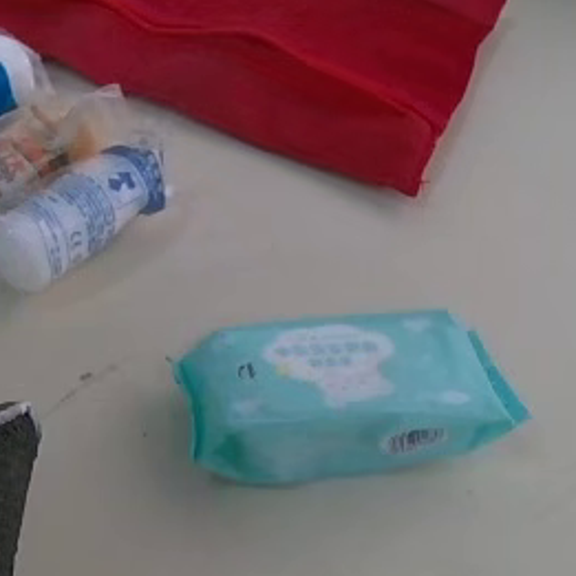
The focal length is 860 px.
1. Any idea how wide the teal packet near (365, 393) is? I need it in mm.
Roughly 51mm.
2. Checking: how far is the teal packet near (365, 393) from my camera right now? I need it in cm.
Roughly 26cm.
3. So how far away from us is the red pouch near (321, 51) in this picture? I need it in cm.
Roughly 41cm.
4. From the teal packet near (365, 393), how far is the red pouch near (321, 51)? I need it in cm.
Roughly 22cm.
